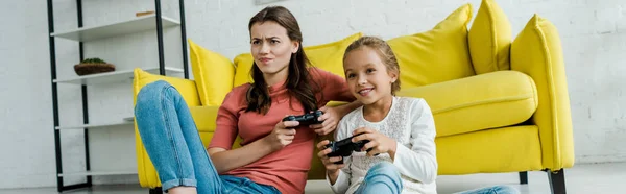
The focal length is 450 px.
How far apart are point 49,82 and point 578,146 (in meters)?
3.42

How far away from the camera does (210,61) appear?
2.13 metres

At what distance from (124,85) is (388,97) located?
2487 mm

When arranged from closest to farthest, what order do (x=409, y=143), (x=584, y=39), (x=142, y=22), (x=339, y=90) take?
(x=409, y=143) < (x=339, y=90) < (x=584, y=39) < (x=142, y=22)

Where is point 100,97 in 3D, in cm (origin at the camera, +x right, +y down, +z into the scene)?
(-149, 0, 317)

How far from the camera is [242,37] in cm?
288

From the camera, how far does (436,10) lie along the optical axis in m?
2.50

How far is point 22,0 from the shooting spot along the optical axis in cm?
332

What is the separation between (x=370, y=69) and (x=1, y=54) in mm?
3368

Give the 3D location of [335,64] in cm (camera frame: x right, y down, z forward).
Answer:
(10, -15, 207)

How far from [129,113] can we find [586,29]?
2.81 m

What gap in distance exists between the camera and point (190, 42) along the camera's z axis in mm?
2139

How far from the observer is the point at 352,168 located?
111 cm

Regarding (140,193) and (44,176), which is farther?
(44,176)

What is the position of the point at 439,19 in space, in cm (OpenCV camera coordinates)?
(70, -43, 249)

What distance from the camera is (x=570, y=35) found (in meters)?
2.34

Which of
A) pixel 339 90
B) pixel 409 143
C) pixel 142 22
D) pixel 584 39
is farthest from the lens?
pixel 142 22

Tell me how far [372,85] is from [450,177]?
55.0 inches

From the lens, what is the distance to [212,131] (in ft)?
5.63

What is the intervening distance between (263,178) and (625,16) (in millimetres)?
2136

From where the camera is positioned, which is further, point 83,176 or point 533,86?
point 83,176

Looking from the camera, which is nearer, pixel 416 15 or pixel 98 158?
pixel 416 15

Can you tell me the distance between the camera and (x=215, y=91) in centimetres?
207
